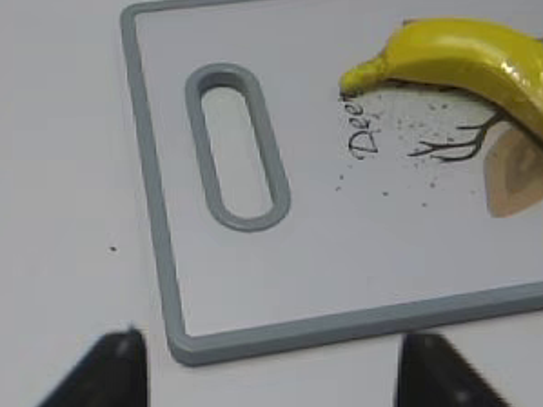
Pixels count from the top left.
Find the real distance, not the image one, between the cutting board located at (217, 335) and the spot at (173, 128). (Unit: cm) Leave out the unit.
11.9
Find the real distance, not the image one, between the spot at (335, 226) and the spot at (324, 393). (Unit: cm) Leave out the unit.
7.9
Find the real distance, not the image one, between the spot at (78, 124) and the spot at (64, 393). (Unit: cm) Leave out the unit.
36.2
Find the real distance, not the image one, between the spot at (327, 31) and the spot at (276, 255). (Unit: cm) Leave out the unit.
15.0
